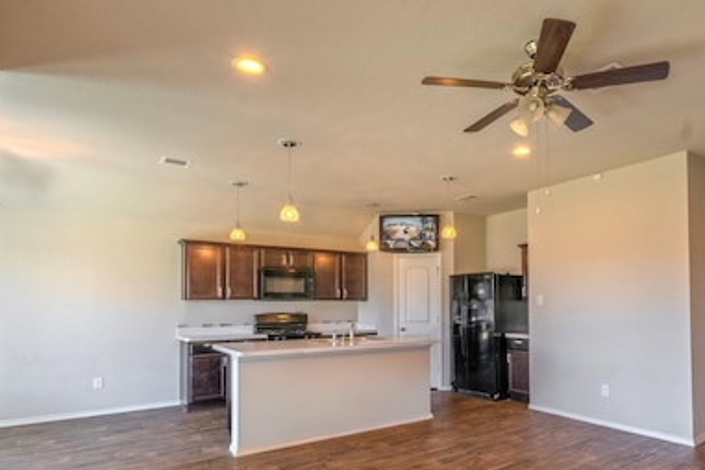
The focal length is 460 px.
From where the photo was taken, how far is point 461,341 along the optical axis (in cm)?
646

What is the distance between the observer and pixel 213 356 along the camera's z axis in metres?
5.84

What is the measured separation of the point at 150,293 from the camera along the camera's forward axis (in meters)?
6.06

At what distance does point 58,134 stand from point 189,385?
3241 mm

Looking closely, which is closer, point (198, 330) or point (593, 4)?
point (593, 4)

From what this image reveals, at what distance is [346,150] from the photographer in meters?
4.22

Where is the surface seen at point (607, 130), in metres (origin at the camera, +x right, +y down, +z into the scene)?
(2.04, -0.82, 3.62)

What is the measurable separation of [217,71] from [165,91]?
0.49m

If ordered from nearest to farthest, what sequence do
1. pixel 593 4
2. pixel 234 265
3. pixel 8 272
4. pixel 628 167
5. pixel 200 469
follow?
pixel 593 4 < pixel 200 469 < pixel 628 167 < pixel 8 272 < pixel 234 265

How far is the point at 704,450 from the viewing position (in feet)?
12.0

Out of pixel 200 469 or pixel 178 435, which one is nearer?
pixel 200 469

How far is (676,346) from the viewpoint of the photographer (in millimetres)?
3981

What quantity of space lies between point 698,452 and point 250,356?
12.9 feet

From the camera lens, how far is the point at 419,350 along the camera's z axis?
16.4ft

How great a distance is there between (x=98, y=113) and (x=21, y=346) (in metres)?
3.40

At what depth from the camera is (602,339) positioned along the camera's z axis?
463 centimetres

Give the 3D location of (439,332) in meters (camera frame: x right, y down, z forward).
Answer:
(1.33, 1.49, 6.78)

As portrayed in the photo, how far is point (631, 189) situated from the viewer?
177 inches

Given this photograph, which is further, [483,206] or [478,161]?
[483,206]

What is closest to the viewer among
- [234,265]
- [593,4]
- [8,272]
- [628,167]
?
[593,4]

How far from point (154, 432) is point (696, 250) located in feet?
18.3

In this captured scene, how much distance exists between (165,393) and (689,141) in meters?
6.36

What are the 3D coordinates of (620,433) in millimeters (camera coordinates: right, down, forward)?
(2628, 1952, 4204)
